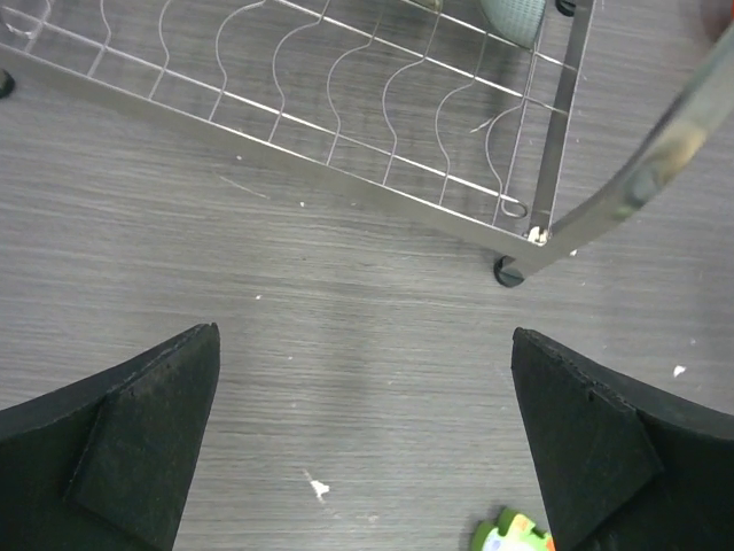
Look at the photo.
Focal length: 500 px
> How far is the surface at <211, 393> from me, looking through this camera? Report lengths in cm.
14.2
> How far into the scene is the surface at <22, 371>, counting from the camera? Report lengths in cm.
29.5
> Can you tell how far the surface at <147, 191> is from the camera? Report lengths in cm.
33.5
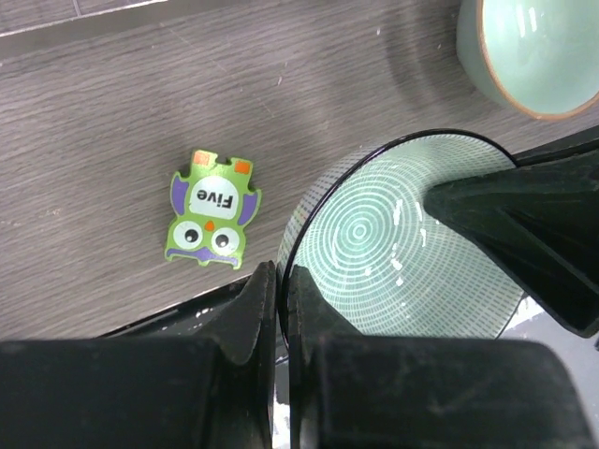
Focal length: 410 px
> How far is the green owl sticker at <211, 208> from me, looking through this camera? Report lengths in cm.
24.4
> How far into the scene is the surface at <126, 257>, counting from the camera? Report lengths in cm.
25.1
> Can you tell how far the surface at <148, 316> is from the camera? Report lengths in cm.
26.2
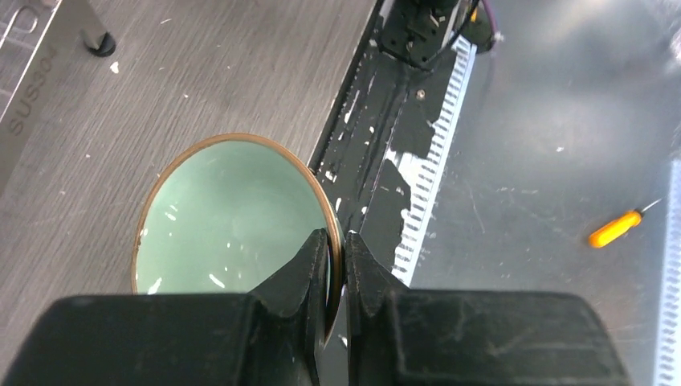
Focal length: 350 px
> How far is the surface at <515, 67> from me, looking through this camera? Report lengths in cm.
43.6
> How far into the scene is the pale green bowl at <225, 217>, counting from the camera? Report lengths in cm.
18.8
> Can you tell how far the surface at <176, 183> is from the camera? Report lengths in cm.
17.7
